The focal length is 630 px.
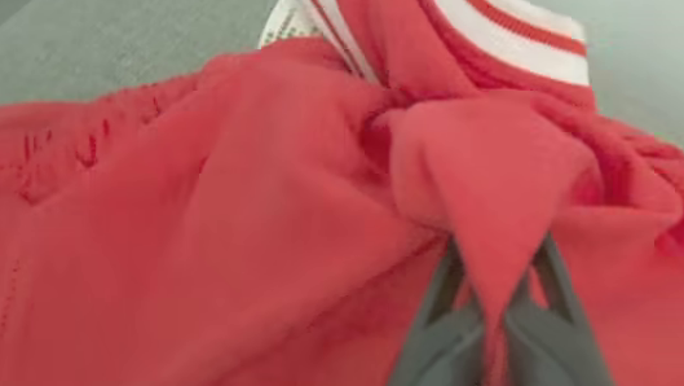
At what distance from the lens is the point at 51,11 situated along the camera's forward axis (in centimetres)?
34.0

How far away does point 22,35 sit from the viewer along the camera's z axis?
32.7 cm

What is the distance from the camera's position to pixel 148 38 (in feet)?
1.112

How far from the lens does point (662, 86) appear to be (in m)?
0.494
